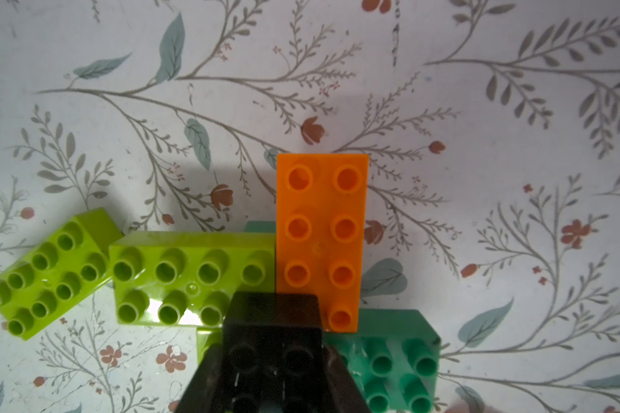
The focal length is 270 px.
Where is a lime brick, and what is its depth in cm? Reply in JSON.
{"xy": [190, 277], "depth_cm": 10.4}
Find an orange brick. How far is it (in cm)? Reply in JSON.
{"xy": [322, 231], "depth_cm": 9.7}
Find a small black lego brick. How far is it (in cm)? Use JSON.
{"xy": [274, 319], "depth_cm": 8.4}
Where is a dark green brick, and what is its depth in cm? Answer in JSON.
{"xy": [390, 357], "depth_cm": 10.5}
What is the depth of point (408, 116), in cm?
12.6
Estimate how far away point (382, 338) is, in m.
0.107
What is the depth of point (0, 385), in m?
0.166
